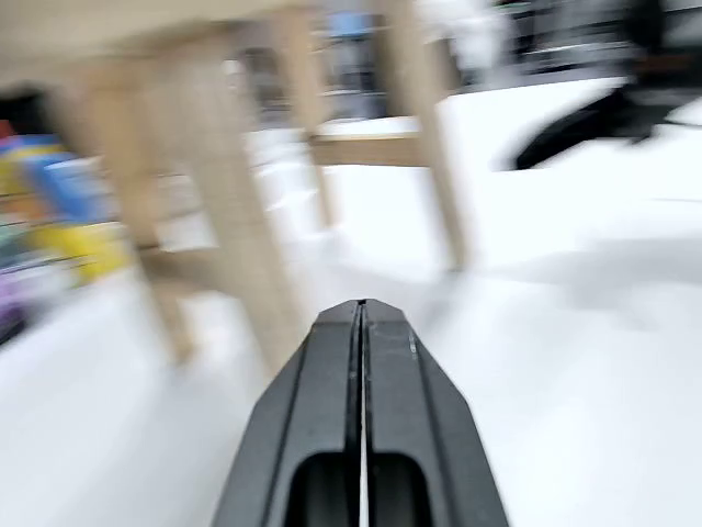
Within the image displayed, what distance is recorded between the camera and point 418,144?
0.822 feet

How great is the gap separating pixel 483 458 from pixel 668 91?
0.923 ft

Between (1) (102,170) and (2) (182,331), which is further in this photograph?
(2) (182,331)

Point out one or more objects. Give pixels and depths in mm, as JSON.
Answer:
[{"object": "stool legs", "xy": [236, 236], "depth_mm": 151}]

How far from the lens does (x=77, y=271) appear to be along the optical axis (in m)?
0.52

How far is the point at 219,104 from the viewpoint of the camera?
0.13m

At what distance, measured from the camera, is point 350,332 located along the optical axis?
0.252ft

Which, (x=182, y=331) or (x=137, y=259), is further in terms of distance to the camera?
(x=182, y=331)

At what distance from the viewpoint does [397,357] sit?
0.07m

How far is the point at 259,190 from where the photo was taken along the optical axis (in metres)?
0.15

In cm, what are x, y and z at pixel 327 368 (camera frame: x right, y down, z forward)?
(-0.6, 1.6, 6.7)

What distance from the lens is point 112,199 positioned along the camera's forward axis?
22.0 cm

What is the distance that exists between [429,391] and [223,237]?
0.12 meters

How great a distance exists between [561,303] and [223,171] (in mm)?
231

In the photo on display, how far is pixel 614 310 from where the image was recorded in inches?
8.74

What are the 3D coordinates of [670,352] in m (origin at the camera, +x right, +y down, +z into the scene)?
(0.181, 0.038, 0.191)

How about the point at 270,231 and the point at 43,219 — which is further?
the point at 43,219
